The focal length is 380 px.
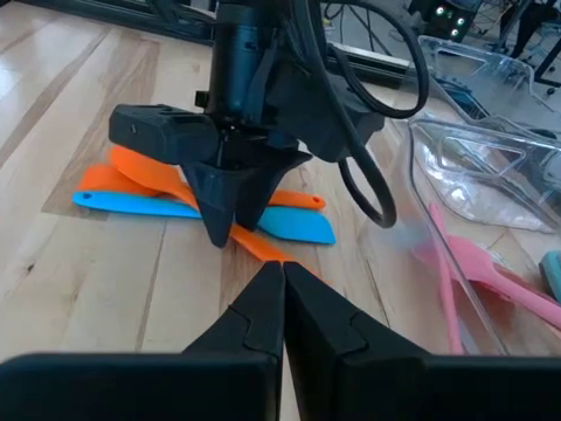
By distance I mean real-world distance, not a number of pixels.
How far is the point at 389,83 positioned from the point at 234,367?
69.4 centimetres

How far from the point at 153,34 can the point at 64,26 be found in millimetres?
122

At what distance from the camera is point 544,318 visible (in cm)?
24.5

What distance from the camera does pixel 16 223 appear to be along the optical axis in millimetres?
246

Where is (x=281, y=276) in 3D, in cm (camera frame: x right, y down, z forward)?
(0.0, 1.6, 9.0)

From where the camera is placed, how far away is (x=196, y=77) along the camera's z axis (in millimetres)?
491

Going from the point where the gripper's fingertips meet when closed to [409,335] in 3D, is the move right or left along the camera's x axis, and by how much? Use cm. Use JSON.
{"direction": "right", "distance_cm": 9.0}

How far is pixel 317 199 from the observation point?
1.173 feet

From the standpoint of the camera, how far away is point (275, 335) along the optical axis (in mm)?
63

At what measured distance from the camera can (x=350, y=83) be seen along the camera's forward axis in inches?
9.65

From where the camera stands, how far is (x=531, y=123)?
596mm

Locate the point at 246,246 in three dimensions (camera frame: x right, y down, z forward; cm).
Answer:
(-2.7, 2.7, 29.1)

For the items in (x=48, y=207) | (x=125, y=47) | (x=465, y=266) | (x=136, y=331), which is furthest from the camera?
(x=125, y=47)

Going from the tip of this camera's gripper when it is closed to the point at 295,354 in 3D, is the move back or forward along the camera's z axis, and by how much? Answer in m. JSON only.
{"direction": "back", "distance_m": 0.027}

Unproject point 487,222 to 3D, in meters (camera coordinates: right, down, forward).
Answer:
(0.220, 0.013, 0.423)

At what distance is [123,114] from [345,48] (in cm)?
60.4

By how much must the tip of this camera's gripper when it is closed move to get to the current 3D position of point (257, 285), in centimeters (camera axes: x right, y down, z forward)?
(-0.6, -0.3, -2.5)

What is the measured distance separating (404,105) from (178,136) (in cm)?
44.1

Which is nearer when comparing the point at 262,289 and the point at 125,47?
the point at 262,289

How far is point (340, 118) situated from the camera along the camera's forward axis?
0.206 meters

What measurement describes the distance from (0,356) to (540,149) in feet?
1.414

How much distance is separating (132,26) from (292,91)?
45.7cm

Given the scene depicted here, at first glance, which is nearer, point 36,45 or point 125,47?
point 36,45

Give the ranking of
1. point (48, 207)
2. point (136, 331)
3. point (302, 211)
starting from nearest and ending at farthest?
point (136, 331)
point (48, 207)
point (302, 211)

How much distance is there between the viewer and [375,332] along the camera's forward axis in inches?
2.56

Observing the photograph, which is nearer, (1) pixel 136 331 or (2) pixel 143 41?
(1) pixel 136 331

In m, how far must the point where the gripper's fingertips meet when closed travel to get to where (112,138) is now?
0.142
